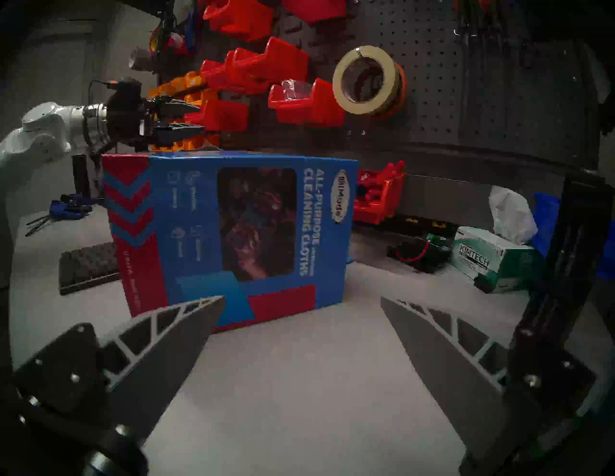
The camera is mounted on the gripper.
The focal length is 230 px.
Does the box at 233,233 measure less than 13 cm from side to side?
Answer: nope
Depth estimate for the box at 233,233, please.
Answer: ~21.3 cm
